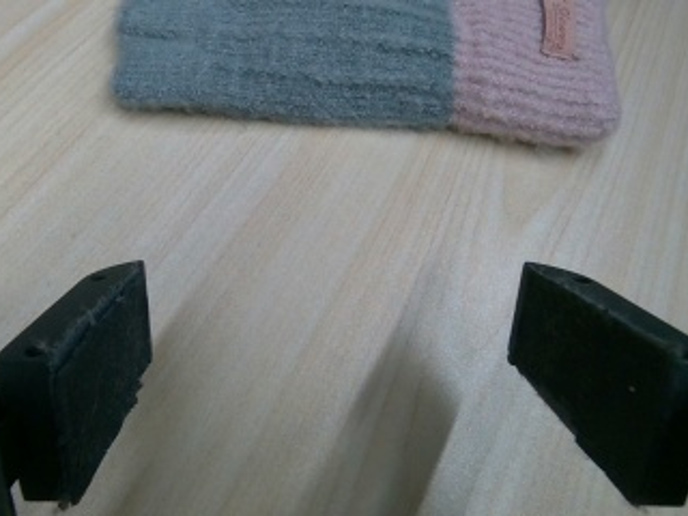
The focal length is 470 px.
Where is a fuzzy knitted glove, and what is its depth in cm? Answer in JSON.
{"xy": [379, 63], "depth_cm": 13.8}
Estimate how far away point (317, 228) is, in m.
0.129
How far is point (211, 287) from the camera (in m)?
0.118
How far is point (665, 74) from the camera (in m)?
0.176
